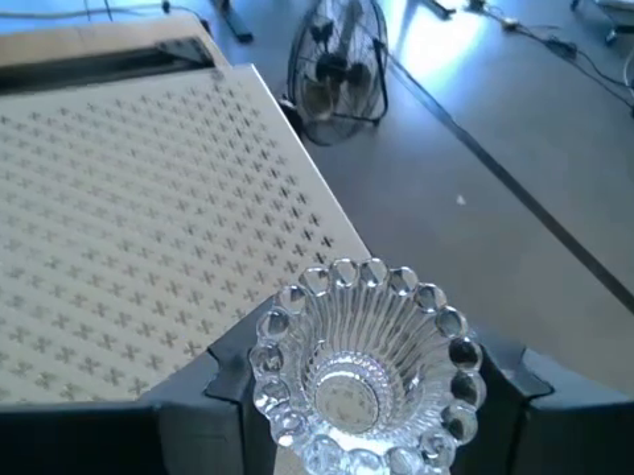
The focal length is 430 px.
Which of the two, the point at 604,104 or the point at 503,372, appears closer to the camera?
the point at 503,372

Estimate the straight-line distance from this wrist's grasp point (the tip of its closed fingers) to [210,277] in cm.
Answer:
11.3

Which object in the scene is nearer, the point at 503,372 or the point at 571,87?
the point at 503,372

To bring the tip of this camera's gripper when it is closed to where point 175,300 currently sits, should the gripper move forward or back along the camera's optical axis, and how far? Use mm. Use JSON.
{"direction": "forward", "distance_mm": 85}

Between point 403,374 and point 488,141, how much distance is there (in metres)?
2.090

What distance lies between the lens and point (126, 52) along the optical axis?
552mm

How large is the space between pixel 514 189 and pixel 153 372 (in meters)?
1.856

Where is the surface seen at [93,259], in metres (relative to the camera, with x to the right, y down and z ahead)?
(-0.106, 0.010, 0.202)

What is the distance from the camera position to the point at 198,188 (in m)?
0.236

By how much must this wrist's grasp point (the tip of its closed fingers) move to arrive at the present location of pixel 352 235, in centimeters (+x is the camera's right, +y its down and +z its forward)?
(0.8, -2.0, 11.9)

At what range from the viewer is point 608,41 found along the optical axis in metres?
2.717

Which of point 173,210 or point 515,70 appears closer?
point 173,210

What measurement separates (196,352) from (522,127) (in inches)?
87.66

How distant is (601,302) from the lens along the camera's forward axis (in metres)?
1.475

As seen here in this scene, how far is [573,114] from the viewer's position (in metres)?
2.185

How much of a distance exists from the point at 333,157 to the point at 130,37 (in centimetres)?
122.8

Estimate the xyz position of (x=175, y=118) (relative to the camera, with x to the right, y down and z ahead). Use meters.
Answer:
(-0.089, -0.075, 0.270)

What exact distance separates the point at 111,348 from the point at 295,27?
2.459 meters

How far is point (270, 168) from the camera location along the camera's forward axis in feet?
0.827

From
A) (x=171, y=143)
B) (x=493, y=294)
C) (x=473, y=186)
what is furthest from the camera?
(x=473, y=186)

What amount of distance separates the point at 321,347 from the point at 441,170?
1830 millimetres

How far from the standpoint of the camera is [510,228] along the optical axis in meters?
1.642

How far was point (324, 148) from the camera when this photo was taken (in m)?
1.787

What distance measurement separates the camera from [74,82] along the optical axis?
507mm

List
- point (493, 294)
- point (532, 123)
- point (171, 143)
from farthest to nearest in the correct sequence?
point (532, 123), point (493, 294), point (171, 143)

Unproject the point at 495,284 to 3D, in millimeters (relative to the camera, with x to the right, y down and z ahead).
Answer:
(614, 161, 1467)

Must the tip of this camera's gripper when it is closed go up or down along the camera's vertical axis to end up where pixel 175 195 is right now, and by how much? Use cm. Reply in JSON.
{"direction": "up", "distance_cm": 4.1}
